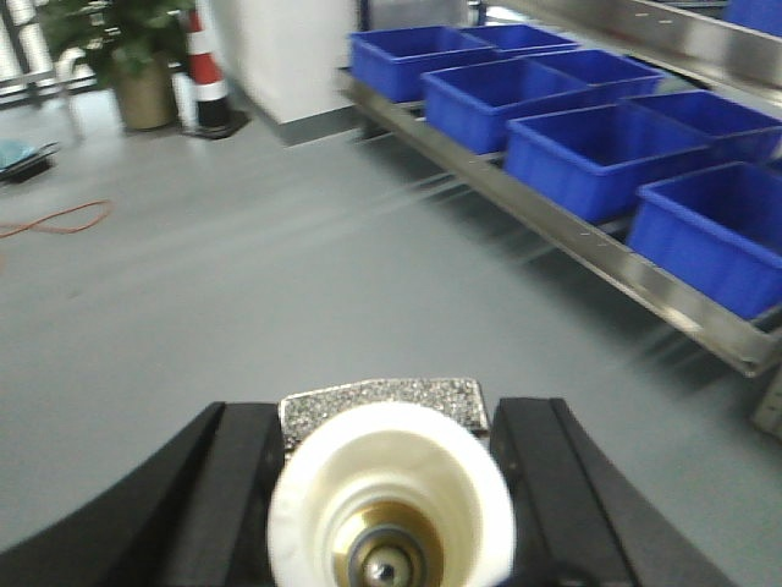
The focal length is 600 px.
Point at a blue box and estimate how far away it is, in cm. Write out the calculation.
Location: (389, 61)
Edges: (352, 69), (495, 57)
Span in the image = sqrt((495 - 352)^2 + (69 - 57)^2) = 144 px
Real span ≈ 54.9 cm
Distance from the camera = focal length * real span / span in the image = 600 * 54.9 / 144 = 228.8 cm
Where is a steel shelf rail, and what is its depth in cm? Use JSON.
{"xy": [748, 345], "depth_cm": 127.5}
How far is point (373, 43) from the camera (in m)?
2.375
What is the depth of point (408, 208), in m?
2.276
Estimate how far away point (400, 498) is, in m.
0.310
